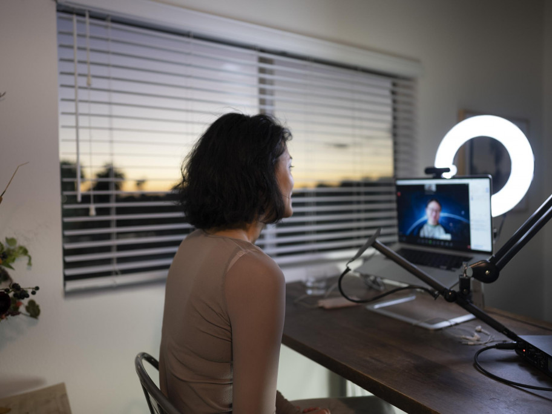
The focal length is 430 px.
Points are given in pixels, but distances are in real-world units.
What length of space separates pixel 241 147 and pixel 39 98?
2.87 ft

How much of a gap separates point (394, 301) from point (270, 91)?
1.16m

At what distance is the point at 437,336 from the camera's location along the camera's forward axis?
4.54 ft

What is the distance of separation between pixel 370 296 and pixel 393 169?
1.06 metres

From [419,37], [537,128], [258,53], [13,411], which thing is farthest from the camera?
[537,128]

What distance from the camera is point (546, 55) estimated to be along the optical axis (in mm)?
3276

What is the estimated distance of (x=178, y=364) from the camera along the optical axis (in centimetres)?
102

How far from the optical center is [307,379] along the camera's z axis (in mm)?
2192

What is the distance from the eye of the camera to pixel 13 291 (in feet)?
4.29

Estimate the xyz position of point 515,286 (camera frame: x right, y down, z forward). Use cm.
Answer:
(174, 58, 315)

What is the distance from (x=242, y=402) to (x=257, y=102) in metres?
1.53

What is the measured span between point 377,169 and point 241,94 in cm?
101

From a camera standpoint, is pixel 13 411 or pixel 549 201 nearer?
pixel 549 201

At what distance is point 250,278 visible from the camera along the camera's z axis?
3.01ft

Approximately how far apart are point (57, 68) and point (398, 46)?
1.88 metres

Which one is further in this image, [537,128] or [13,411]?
[537,128]

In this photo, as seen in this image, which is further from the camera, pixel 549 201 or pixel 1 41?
pixel 1 41

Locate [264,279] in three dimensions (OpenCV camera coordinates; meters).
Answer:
(-0.03, 0.16, 0.92)

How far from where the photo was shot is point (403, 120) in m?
2.65

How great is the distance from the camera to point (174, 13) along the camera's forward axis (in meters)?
1.72

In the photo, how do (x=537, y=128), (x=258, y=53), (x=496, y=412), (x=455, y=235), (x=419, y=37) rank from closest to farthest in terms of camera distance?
(x=496, y=412)
(x=455, y=235)
(x=258, y=53)
(x=419, y=37)
(x=537, y=128)

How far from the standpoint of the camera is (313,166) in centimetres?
227

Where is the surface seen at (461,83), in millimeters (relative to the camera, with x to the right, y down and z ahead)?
(1228, -820, 2855)
